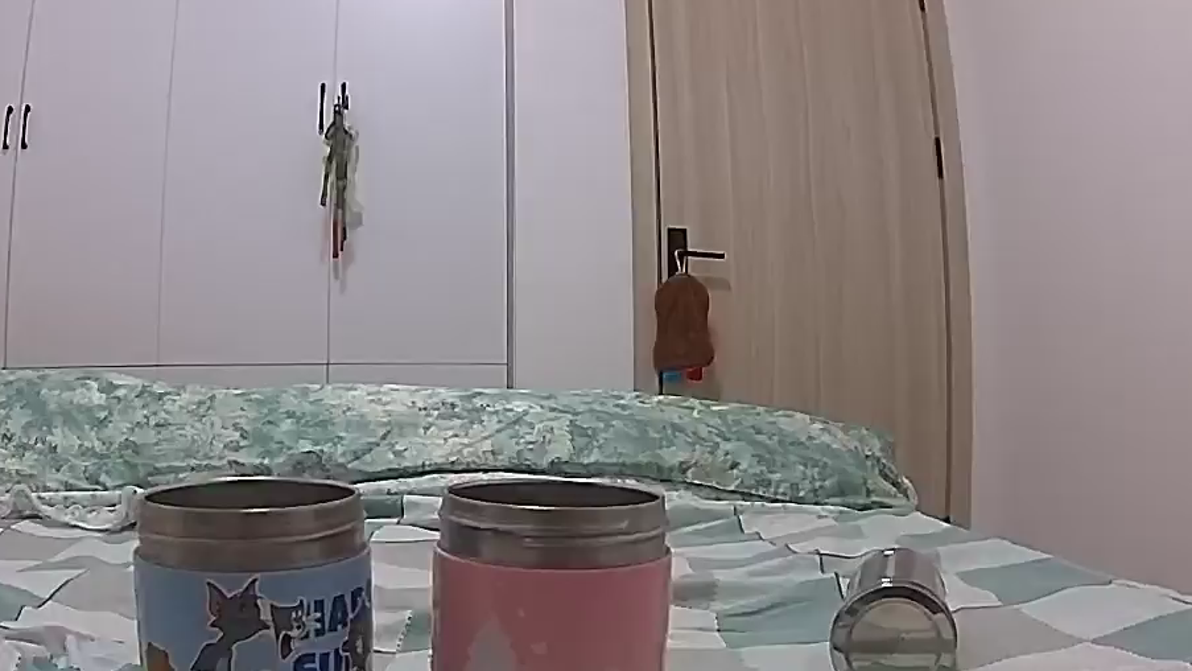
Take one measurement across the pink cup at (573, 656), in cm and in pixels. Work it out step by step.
Actual size ≈ 7.9 cm
Edges: (432, 654), (664, 658)
Size in pixels = √((664 - 432)² + (658 - 654)²) = 232 px
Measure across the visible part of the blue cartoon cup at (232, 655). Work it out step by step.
Actual size ≈ 7.7 cm
Edges: (140, 658), (371, 652)
Size in pixels = √((371 - 140)² + (658 - 652)²) = 231 px
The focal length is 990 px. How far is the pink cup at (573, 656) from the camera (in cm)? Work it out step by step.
Distance from the camera = focal length · actual size / size in pixels = 990 · 7.9 / 232 = 33.7 cm
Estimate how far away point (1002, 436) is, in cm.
225.4
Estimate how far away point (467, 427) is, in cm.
119.7
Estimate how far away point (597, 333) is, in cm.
235.0
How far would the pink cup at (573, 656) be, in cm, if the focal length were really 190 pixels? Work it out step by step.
Distance from the camera = focal length · actual size / size in pixels = 190 · 7.9 / 232 = 6.5 cm
